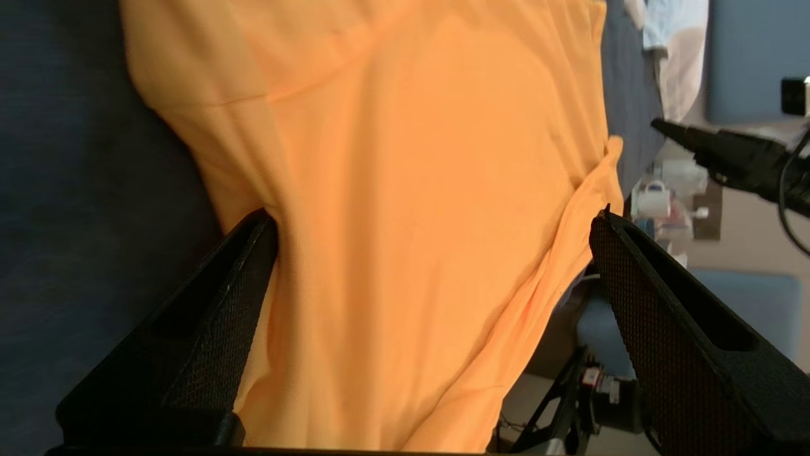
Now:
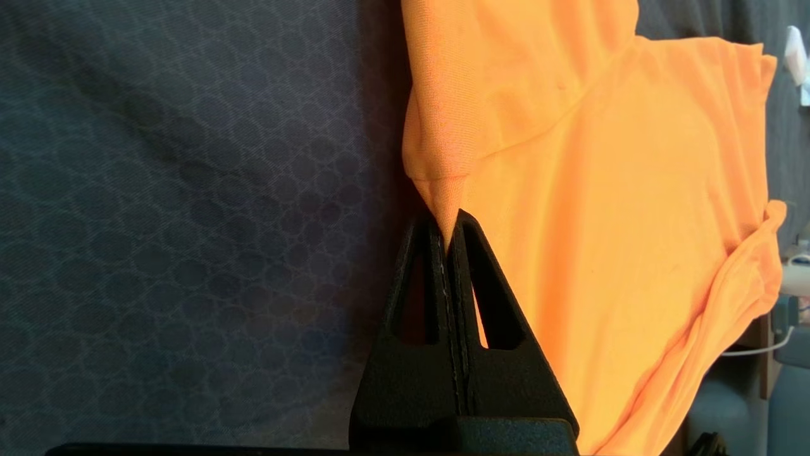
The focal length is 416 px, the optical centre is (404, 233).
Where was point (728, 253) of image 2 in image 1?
[574, 188]
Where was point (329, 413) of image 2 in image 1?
[49, 420]
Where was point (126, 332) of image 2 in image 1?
out of view
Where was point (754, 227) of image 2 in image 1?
[596, 162]
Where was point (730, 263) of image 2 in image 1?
[576, 197]
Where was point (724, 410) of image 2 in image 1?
[605, 320]
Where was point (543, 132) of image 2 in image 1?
[321, 81]
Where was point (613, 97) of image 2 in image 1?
[418, 41]
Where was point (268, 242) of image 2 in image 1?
out of view
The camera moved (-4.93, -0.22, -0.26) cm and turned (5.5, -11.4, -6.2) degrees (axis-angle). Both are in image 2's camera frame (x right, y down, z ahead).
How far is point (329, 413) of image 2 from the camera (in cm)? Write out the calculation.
Same point in image 1: (49, 420)
Lens distortion: small
Corrected for the turn = (49, 420) rotated by (-5.5, 11.4, 6.2) degrees = (145, 408)
Parallax in x = 145 - 329 = -184 px
Pixels from centre = 145 - 404 = -259 px
Depth = (focal length × move right - pixels from centre × move ahead) / parallax = (416 × (-4.93) - (-259) × (-0.26)) / (-184) = (-2050.88 - 67.34) / (-184) = -2118.22 / (-184) = 11.5 cm
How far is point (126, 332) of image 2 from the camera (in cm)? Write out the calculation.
Same point in image 1: out of view, so can't triangulate
Estimated depth ≈ 8.0 cm
